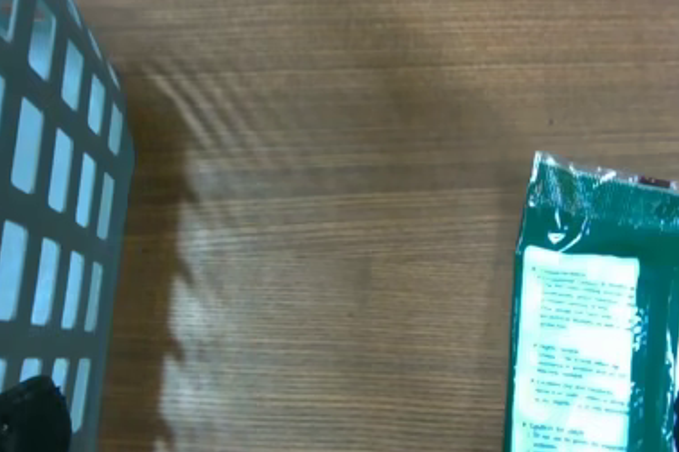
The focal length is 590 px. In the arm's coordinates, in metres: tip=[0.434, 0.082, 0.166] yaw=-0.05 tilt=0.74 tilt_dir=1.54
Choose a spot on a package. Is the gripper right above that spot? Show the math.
Package: pixel (661, 293)
Where the gripper would land: (378, 387)
Error right in the image ≈ 0.127 m
Error up in the image ≈ 0.041 m
Image right, in the arm's axes = (cos(yaw), sin(yaw)) = (cos(-0.05), sin(-0.05)) = (0.999, -0.050)
Image up, in the arm's axes = (-sin(yaw), cos(yaw)) = (0.050, 0.999)
Move = error right × image right + error up × image up = 0.127 × (0.999, -0.050) + 0.041 × (0.050, 0.999) = (0.129, 0.035) m
Goal = tip + move = (0.434, 0.082) + (0.129, 0.035) = (0.563, 0.117) m
Distance to move = √(0.129² + 0.035²) = 0.134 m
Lined up (within 0.02 m)? 0.134 ≥ 0.02, so no
